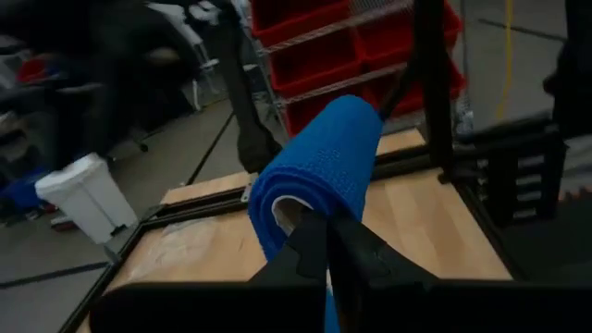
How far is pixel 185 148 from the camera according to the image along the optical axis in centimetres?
350.2

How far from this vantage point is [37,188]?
1998 mm

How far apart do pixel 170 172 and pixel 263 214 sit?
3.20m

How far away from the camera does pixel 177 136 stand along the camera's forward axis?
397.8 centimetres

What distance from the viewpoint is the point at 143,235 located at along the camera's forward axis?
743mm

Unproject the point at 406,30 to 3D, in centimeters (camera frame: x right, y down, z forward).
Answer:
(65.4, -83.3, 179.4)

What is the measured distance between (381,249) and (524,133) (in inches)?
26.44

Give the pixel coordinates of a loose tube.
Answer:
(314, 171)

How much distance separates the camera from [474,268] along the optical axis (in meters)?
0.41

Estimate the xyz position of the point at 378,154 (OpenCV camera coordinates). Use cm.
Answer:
(18.3, -3.4, 67.8)

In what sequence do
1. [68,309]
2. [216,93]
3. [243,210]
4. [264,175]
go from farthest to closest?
[216,93] > [68,309] > [243,210] > [264,175]

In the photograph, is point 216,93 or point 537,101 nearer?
point 537,101

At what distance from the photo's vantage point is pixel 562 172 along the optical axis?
22.72 inches

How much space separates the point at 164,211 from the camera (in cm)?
78.1

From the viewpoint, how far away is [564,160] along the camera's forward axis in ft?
1.85

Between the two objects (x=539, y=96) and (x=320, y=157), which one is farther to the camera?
(x=539, y=96)

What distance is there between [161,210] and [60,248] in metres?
2.36

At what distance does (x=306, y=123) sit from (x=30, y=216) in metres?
3.14
